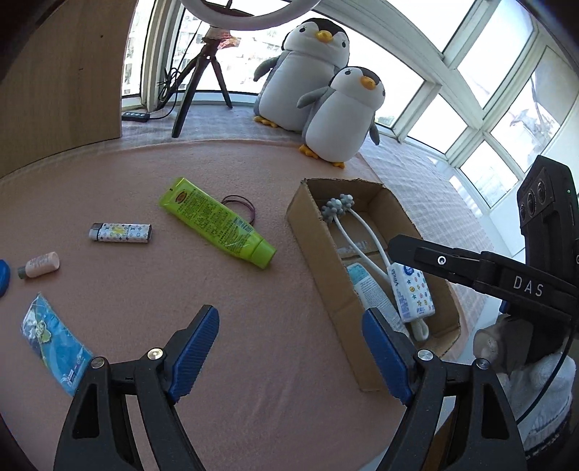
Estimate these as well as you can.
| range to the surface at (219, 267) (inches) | 9.1 |
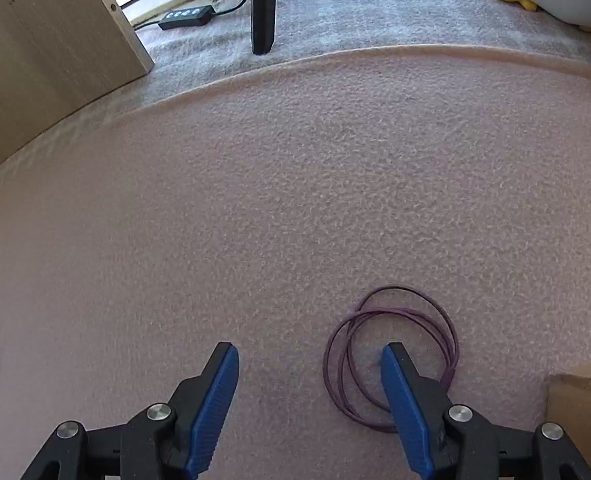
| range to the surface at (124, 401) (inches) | 5.7 |
